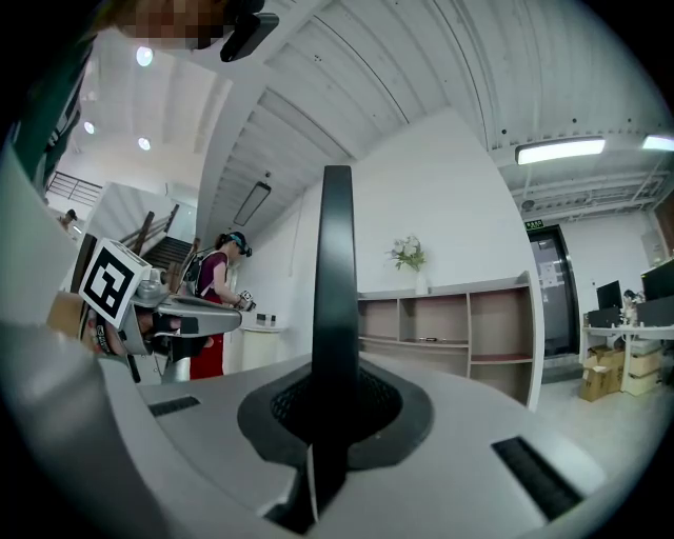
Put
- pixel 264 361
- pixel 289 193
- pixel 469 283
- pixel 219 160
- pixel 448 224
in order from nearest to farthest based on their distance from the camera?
pixel 469 283 → pixel 448 224 → pixel 264 361 → pixel 219 160 → pixel 289 193

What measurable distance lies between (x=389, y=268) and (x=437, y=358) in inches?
23.82

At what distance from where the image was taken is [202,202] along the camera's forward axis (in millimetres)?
2109

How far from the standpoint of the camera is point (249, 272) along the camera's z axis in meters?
3.184

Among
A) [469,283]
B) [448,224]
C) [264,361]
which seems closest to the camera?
[469,283]

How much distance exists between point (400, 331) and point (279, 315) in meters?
1.534

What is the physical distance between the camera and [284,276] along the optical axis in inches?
78.76

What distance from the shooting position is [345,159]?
1.748m

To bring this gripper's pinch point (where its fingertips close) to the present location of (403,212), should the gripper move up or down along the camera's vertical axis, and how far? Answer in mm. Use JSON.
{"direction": "up", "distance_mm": 462}

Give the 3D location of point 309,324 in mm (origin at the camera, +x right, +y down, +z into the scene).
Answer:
(-281, 522, 1445)

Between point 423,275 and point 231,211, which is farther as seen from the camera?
point 231,211

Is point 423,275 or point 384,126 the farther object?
point 384,126

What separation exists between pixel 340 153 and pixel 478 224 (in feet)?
5.594

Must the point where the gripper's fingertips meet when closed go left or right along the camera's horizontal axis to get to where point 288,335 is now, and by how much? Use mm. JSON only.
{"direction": "left", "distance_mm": 553}

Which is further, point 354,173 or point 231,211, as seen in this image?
point 231,211

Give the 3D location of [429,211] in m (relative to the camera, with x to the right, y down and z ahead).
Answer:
(0.587, -0.381, 0.920)

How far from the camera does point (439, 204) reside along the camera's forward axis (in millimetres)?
876

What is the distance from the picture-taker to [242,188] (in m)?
2.170

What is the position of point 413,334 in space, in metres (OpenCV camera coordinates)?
(0.409, 0.356, 0.794)

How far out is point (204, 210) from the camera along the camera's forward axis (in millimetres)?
2314

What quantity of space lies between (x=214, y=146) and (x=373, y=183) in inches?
71.40

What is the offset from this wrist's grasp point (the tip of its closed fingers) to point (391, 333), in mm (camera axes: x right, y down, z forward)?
(323, 331, 790)

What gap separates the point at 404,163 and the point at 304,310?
5.324 feet

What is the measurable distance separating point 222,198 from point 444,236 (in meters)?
3.236

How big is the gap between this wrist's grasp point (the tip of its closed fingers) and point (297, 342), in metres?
1.606

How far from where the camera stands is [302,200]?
2238 millimetres

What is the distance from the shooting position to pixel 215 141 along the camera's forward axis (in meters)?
1.188
